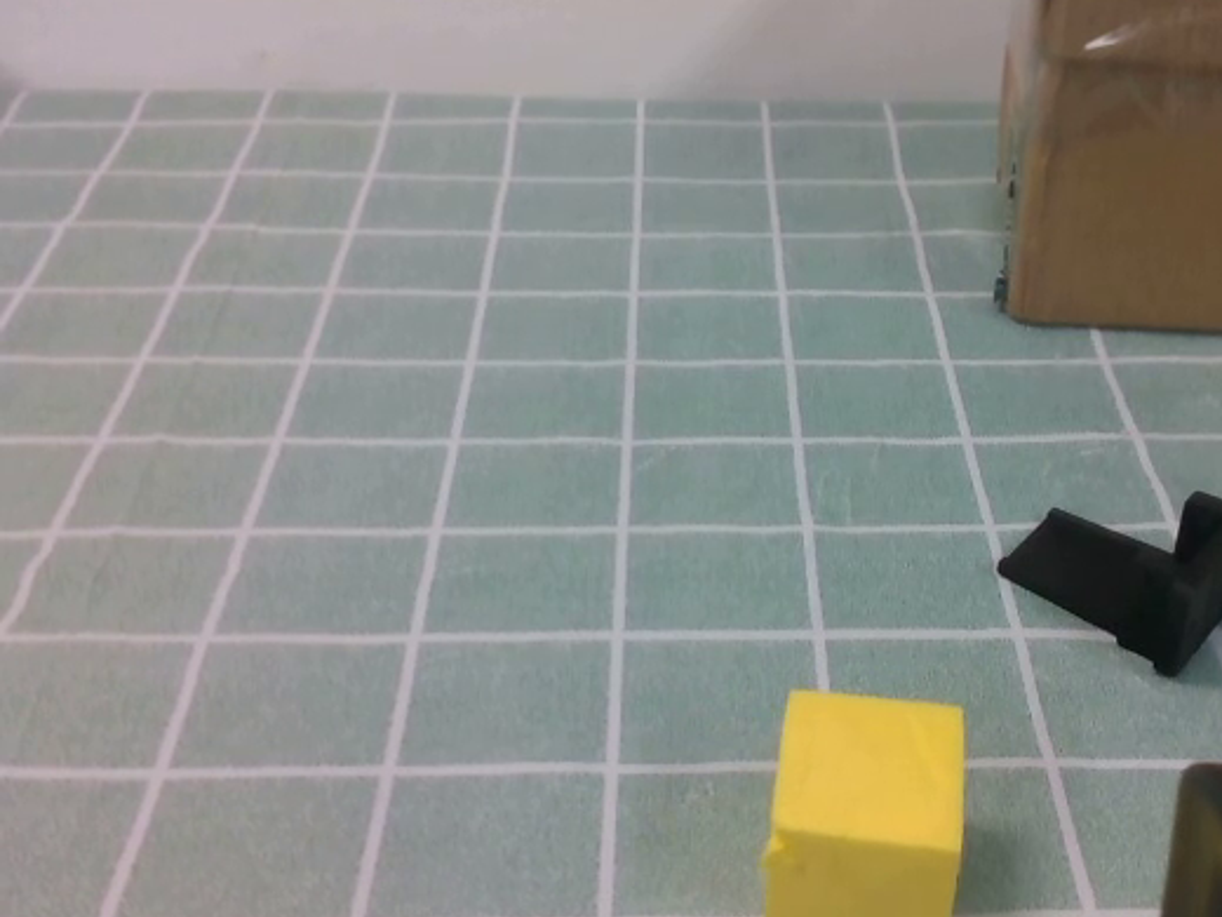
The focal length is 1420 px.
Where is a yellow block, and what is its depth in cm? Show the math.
Location: (868, 821)
Edge pixels: (771, 808), (965, 834)
Size in the image = sqrt((965 - 771)^2 + (834 - 808)^2) = 196 px
Real size ≈ 3.5 cm
Depth = focal length * real size / size in the image = 1420 * 3.5 / 196 = 25.4 cm
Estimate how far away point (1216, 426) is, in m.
0.407
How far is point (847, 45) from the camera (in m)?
0.563
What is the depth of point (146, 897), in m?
0.285
